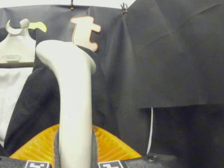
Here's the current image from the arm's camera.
So which is further, the garment steamer seen at (x=74, y=113) or the white shirt seen at (x=4, y=97)?
=> the white shirt
So which is further, the spot at (x=19, y=69) or the spot at (x=89, y=20)?
=> the spot at (x=89, y=20)
So which is further, the spot at (x=27, y=81) or the spot at (x=193, y=79)?
=> the spot at (x=193, y=79)
So which is further, the spot at (x=101, y=52) or the spot at (x=69, y=152)?
=> the spot at (x=101, y=52)
